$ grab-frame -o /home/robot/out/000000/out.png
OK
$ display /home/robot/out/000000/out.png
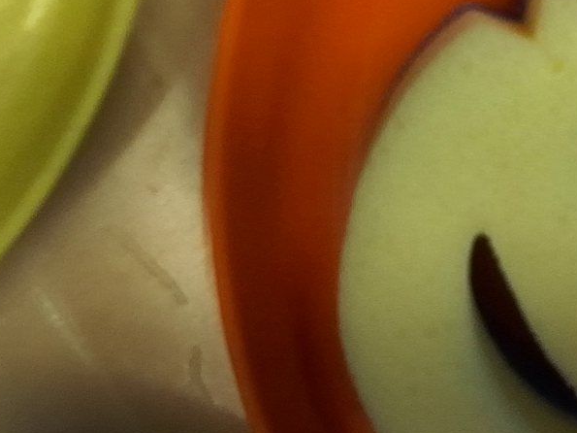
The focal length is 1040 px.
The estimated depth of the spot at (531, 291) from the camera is 152mm.
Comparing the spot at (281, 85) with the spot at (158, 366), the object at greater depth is the spot at (158, 366).
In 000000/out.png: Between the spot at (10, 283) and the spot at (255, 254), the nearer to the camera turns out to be the spot at (255, 254).
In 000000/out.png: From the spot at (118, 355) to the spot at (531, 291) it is 88mm.
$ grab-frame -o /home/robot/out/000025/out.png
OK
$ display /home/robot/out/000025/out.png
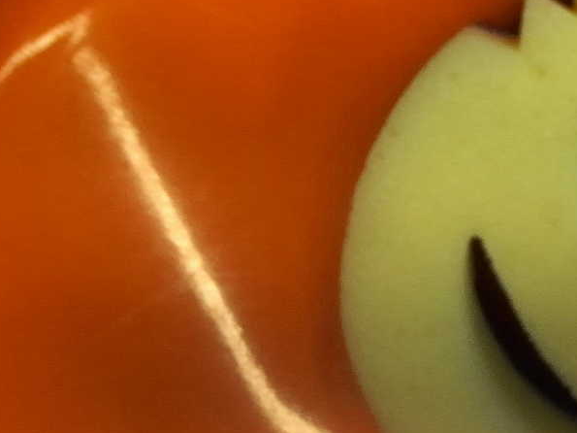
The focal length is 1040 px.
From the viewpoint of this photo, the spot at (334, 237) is 200mm away.
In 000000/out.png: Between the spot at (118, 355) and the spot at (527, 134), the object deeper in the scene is the spot at (118, 355).
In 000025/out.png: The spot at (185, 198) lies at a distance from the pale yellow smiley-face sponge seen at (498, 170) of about 68mm.
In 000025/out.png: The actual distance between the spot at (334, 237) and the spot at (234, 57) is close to 38mm.
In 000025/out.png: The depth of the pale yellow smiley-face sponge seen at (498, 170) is 157mm.
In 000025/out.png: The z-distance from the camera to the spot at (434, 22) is 185mm.
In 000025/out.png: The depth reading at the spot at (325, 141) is 195mm.
